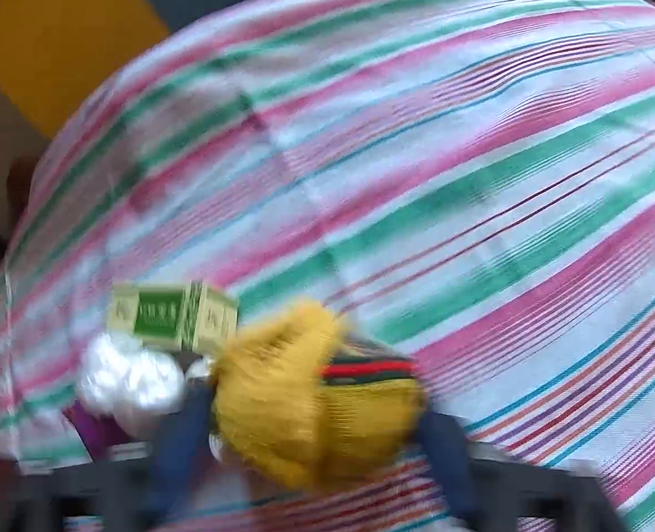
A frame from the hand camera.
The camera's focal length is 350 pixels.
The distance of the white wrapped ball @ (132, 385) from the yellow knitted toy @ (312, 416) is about 8.7cm.
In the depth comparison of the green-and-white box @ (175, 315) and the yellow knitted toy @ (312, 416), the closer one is the yellow knitted toy.
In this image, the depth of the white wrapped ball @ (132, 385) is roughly 12.4cm.
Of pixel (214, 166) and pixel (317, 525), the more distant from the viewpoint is pixel (214, 166).
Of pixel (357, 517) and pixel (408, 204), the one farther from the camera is pixel (408, 204).
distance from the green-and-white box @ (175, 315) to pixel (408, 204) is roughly 12.6cm
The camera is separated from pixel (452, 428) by 8.1cm.
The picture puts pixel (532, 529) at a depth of 9.6cm.
